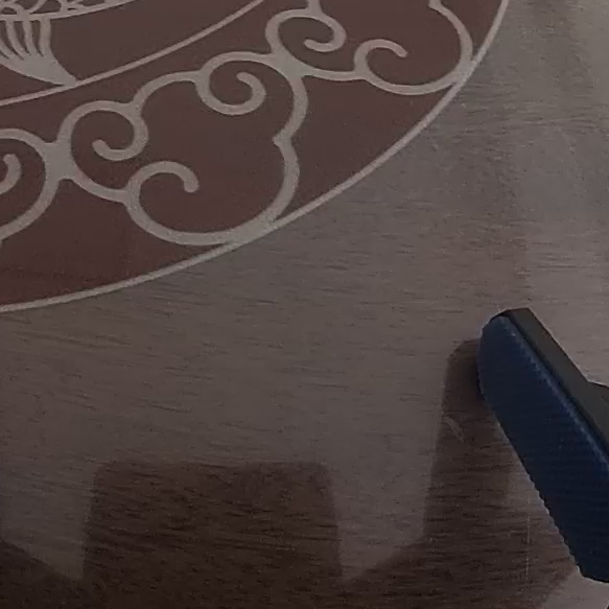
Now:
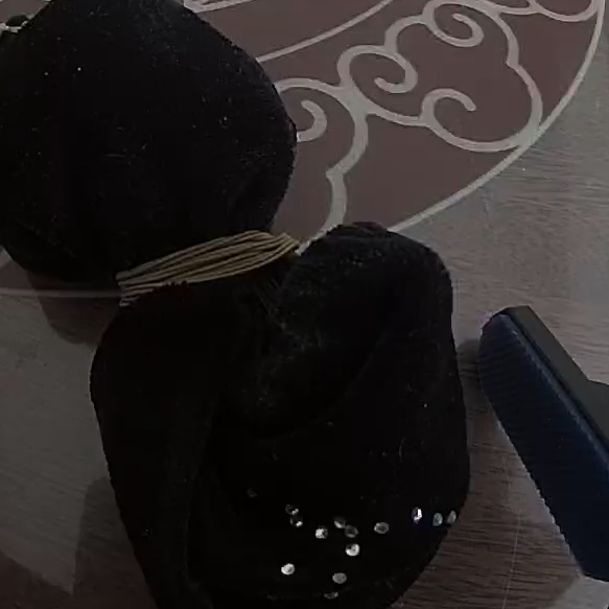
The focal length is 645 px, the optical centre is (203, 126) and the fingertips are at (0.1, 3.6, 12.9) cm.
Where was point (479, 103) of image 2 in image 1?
[410, 49]
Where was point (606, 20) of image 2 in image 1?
out of view
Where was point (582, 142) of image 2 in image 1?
[515, 70]
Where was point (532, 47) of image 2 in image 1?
out of view
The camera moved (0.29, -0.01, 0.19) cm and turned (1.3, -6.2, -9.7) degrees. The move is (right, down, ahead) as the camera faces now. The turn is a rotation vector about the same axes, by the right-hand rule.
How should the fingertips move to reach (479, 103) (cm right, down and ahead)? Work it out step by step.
In image 1: (410, 49)
Lens distortion: too large to triangulate
Depth by eye ≈ 14.7 cm
Right of the camera ≈ 6.7 cm
Down from the camera ≈ -0.6 cm
Offset = (right, down, depth) - fingertips = (6.7, -0.6, 14.7) - (0.1, 3.6, 12.9) = (6.6, -4.2, 1.8) cm
If I closed now, would that point be between the fingertips? no
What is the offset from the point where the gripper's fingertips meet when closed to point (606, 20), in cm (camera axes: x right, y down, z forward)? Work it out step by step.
In image 1: out of view, so can't triangulate
Depth by eye ≈ 16.6 cm
Right of the camera ≈ 12.2 cm
Down from the camera ≈ -3.2 cm
Offset = (right, down, depth) - fingertips = (12.2, -3.2, 16.6) - (0.1, 3.6, 12.9) = (12.1, -6.8, 3.7) cm
If I closed now, would that point be between the fingertips? no
